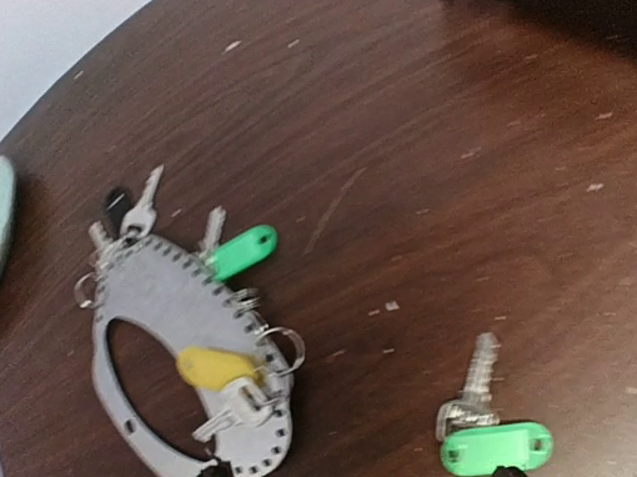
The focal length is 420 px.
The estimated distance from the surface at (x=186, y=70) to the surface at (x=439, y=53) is 19.4 centimeters.
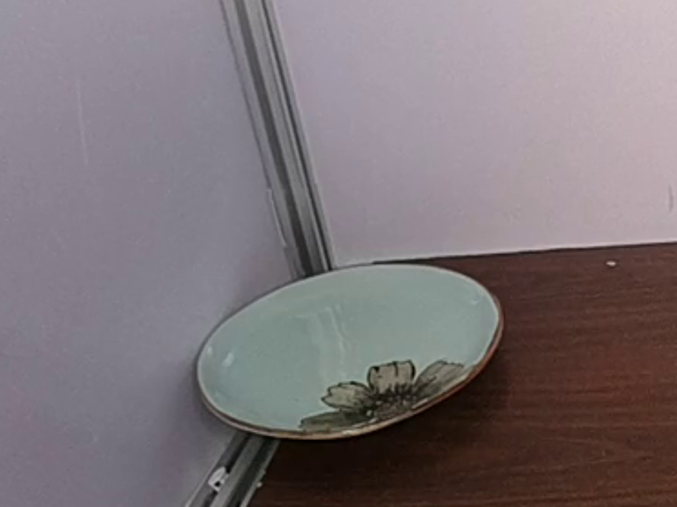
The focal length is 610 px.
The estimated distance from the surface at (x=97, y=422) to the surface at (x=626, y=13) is 44.3 centimeters.
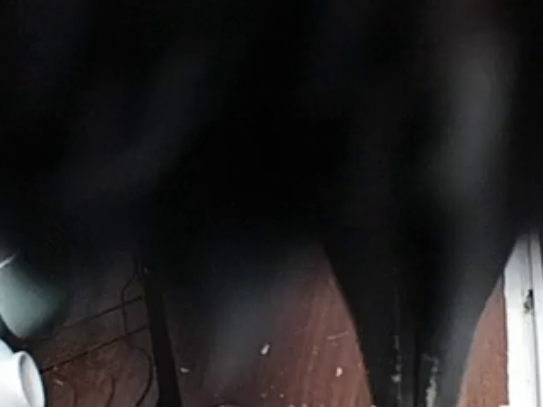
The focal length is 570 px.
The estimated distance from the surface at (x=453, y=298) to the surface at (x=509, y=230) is 1.4 centimeters.
